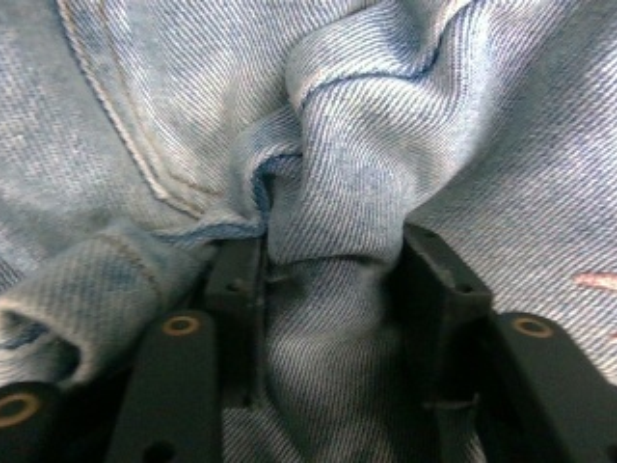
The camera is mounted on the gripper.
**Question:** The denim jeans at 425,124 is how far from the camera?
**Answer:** 0.102 metres

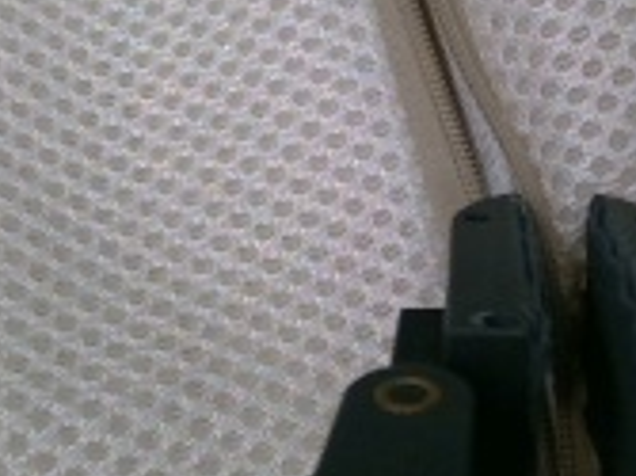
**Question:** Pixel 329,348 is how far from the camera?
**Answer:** 0.102 metres

